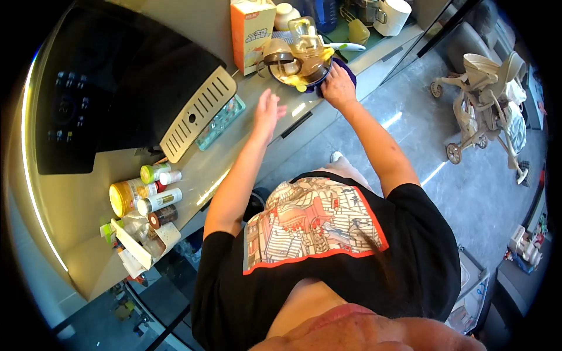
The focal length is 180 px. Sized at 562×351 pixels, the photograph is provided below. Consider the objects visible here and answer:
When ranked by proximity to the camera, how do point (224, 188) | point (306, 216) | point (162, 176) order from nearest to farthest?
point (306, 216), point (224, 188), point (162, 176)

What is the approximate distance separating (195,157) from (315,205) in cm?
87.4

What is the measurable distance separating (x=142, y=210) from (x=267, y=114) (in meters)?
0.513

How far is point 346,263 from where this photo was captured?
181 millimetres

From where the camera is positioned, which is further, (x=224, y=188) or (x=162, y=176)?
(x=162, y=176)

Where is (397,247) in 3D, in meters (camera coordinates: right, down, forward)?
(0.132, 0.076, 0.164)

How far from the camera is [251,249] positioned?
25.3 cm

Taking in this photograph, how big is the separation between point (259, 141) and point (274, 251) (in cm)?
24.4

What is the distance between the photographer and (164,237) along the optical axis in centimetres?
60.0

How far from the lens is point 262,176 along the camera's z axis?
145.6cm

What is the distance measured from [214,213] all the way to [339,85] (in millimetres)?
447

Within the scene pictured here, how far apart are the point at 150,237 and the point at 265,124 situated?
0.718 metres

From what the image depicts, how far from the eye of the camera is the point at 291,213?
0.933 ft

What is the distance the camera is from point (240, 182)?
39.4cm

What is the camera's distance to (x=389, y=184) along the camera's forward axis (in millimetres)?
337

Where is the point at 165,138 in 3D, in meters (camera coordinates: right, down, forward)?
(-0.328, -0.118, 0.423)

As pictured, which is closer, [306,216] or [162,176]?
[306,216]

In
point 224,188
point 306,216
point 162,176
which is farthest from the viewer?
point 162,176

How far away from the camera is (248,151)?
38.9 centimetres

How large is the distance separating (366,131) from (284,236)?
0.302 m

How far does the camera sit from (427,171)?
3.605 feet

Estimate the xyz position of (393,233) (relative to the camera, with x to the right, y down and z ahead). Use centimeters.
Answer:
(13.5, 6.4, 18.1)
